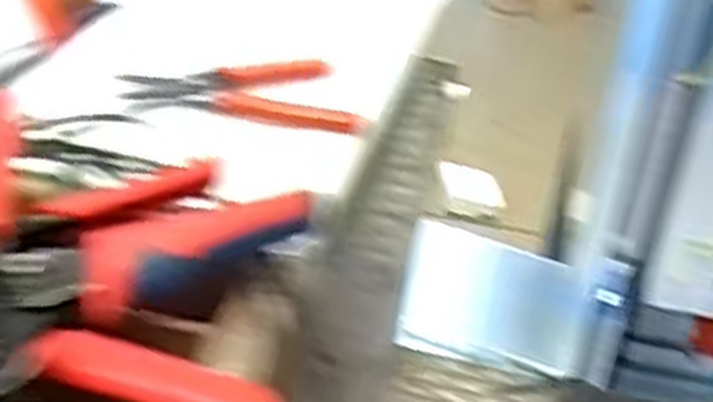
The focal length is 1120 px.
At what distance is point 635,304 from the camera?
1.18 meters

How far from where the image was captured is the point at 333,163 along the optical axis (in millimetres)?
671

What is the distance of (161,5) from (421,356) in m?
0.42

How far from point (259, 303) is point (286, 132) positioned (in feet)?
0.93

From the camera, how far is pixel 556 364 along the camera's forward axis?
46.37 inches

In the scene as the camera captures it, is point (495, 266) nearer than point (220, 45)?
No

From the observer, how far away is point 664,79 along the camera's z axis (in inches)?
41.42

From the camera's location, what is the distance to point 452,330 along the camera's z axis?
1086mm

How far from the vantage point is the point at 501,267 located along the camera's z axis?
1099mm

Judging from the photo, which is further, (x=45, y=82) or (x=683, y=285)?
(x=683, y=285)

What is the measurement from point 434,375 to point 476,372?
0.128 feet

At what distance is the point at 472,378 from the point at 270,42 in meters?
0.36

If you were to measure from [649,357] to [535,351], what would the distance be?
99.7cm

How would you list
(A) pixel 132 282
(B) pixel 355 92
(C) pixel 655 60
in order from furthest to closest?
1. (C) pixel 655 60
2. (B) pixel 355 92
3. (A) pixel 132 282

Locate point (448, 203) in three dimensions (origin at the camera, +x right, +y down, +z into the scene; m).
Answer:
(0.216, 0.006, 2.666)

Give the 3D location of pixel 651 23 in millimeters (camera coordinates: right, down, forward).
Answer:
(262, -158, 1025)

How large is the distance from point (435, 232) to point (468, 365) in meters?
0.13

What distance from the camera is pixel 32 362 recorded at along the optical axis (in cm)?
33.9

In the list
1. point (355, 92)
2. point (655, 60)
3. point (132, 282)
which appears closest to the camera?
point (132, 282)

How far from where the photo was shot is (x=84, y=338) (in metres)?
0.36

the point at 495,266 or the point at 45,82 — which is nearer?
the point at 45,82

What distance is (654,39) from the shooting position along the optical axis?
3.370ft

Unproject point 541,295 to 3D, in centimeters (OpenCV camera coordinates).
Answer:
(18.6, 9.5, 114.2)
